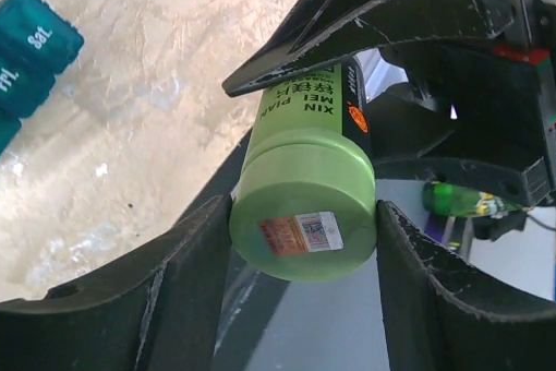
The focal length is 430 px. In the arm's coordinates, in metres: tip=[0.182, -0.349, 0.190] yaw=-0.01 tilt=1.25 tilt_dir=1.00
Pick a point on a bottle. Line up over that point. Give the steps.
Bottle: at (303, 206)
Spot straight below the gripper: (42, 189)
Offset right in the picture ≈ -0.014 m, after correcting for the viewing angle (in raw pixels, the point is right of the landing spot)
Offset up in the picture ≈ 0.001 m
Picture right, in the arm's axes = (cos(yaw), sin(yaw)) = (cos(-0.01), sin(-0.01)) = (1.000, -0.010)
Picture up, in the arm's axes = (-sin(yaw), cos(yaw)) = (0.010, 1.000)
Move = offset right × picture right + offset up × picture up = -0.014 × (1.000, -0.010) + 0.001 × (0.010, 1.000) = (-0.014, 0.001) m
Goal = tip + move = (0.182, -0.349) + (-0.014, 0.001) = (0.168, -0.348) m
Length of the move = √((-0.014)² + 0.001²) = 0.014 m
Lined up already (within 0.02 m)? 0.014 < 0.02, so yes
